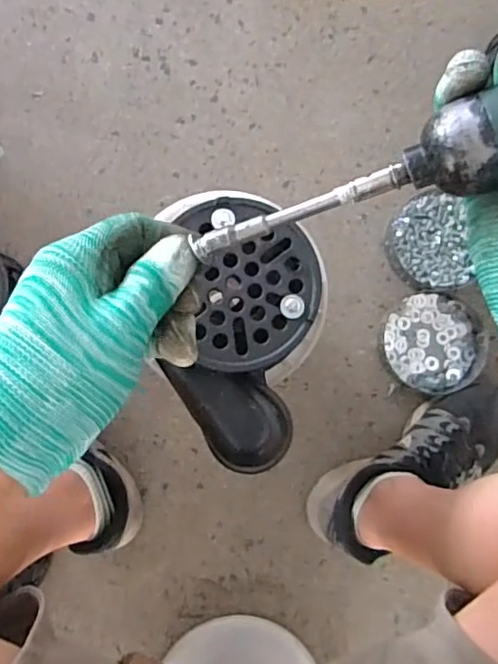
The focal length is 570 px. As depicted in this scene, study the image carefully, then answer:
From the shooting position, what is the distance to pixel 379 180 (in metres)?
0.25

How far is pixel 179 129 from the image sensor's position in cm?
75.2

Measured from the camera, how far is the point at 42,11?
2.436 feet

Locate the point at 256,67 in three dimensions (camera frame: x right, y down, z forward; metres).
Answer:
(0.010, -0.369, 0.760)

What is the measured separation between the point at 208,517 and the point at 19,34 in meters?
0.70

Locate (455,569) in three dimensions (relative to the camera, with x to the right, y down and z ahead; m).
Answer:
(0.166, 0.189, 0.476)

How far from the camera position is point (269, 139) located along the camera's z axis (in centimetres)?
75.8

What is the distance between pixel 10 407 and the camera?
0.23m

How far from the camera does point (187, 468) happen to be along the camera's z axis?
2.428 feet

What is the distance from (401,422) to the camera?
758mm

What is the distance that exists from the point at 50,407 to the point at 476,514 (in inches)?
13.96

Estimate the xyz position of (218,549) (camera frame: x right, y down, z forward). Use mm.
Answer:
(-39, 271, 735)

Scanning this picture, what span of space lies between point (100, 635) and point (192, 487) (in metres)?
0.20

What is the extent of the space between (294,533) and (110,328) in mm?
578

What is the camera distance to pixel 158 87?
750mm

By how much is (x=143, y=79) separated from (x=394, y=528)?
0.64 metres

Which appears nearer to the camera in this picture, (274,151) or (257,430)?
(257,430)

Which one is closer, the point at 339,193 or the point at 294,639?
the point at 339,193

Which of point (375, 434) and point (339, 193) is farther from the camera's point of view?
point (375, 434)

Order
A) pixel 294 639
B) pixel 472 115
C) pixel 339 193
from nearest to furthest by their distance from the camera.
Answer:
pixel 472 115
pixel 339 193
pixel 294 639

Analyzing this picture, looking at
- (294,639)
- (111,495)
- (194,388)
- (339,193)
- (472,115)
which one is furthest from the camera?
(294,639)

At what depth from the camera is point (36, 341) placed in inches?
9.17

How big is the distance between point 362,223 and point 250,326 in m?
0.38
